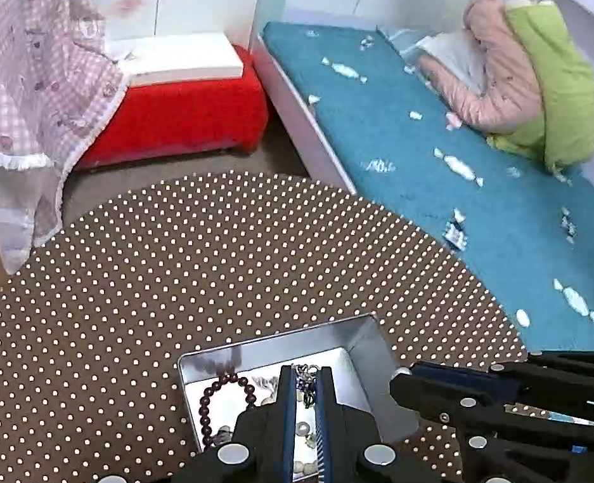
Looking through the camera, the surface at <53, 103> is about 889 mm away.
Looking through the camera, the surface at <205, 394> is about 261 mm away.
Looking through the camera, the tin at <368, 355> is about 274 mm away.
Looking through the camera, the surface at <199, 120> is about 1200 mm away.
